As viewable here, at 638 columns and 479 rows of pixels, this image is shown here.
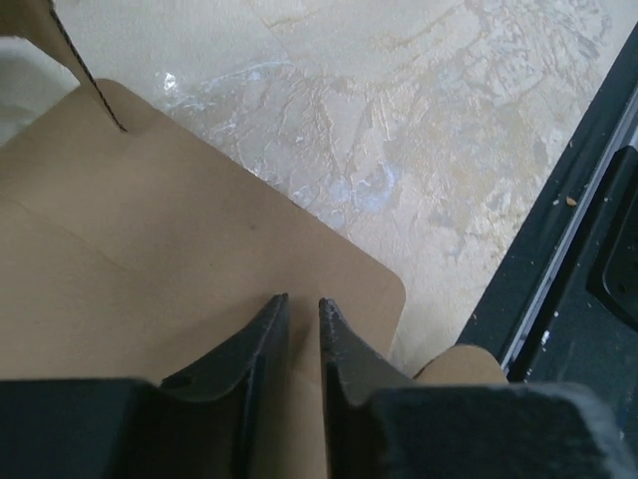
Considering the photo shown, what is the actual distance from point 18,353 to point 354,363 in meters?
0.118

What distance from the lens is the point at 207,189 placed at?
0.162 metres

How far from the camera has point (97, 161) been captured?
0.494ft

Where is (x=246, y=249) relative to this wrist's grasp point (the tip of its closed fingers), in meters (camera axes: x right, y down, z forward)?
(-0.024, -0.021, 0.013)

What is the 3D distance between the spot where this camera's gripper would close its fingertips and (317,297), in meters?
0.020

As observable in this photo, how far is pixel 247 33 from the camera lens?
0.640ft

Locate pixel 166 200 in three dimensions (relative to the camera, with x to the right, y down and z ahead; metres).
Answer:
(-0.064, -0.017, 0.155)

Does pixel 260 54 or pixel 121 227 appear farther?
pixel 260 54

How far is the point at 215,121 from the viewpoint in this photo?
0.177 meters

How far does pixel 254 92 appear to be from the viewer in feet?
0.616

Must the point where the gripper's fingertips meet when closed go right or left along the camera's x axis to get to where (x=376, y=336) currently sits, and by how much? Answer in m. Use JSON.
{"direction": "right", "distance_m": 0.031}

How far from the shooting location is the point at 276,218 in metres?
0.169

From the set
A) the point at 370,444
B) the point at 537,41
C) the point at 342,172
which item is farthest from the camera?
the point at 537,41

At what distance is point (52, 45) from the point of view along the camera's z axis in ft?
0.453

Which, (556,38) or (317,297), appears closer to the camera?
(317,297)

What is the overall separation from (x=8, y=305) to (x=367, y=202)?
0.490ft

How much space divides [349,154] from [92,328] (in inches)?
5.35

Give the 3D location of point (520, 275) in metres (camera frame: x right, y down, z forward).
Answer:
(0.110, 0.019, 0.218)

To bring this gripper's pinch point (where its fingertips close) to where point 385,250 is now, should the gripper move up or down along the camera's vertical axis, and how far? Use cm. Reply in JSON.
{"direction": "up", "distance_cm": 2.0}

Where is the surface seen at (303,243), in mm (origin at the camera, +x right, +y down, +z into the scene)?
(-10, 1, 171)

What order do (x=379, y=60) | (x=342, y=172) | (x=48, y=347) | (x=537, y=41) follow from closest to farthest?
(x=48, y=347)
(x=342, y=172)
(x=379, y=60)
(x=537, y=41)

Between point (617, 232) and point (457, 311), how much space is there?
0.438 ft

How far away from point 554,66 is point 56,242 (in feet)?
1.068

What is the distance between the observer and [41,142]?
14.6 centimetres

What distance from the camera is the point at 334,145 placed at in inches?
7.71

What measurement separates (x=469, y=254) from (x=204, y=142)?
14.4 centimetres

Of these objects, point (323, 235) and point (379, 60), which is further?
point (379, 60)
